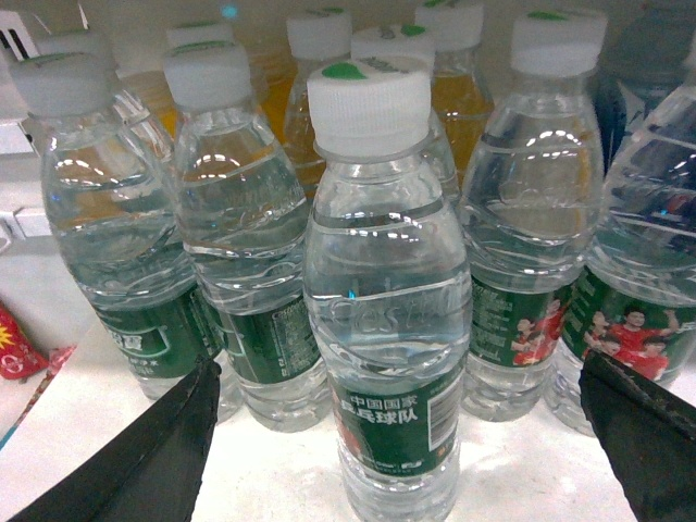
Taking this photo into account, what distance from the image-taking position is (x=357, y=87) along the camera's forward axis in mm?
107

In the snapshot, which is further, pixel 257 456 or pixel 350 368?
pixel 257 456

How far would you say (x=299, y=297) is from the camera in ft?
0.705

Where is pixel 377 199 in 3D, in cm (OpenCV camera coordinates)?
(0.6, -2.1, 12.4)

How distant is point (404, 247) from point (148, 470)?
8.4 cm

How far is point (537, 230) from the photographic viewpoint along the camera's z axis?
185 mm

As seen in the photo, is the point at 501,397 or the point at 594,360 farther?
the point at 501,397

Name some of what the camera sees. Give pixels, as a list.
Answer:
- water bottle (386, 283)

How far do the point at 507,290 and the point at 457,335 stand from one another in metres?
0.073

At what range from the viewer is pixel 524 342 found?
0.221m

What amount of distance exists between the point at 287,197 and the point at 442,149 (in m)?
0.073

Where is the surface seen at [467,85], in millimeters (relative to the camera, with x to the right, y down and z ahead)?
(59, -99, 229)

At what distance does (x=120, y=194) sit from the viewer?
0.631 feet

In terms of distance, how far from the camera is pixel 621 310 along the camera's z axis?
0.199m

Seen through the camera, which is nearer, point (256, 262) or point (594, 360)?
point (594, 360)

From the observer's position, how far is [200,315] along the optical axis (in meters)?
0.240

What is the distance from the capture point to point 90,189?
0.191m

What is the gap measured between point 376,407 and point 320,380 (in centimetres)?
12.1
